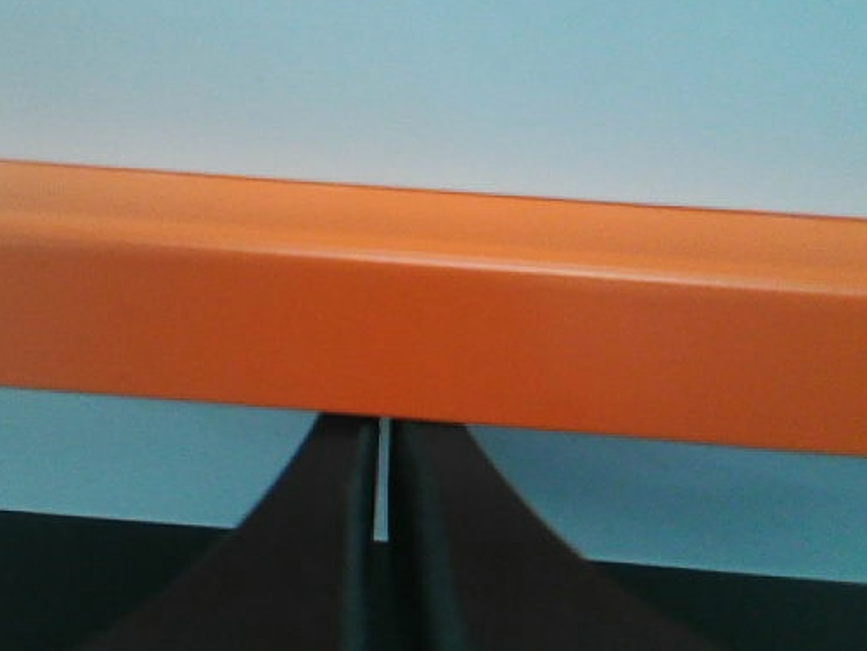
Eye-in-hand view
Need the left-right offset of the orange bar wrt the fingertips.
right: 0.040 m

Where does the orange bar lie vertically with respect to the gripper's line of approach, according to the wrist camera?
up: 0.026 m

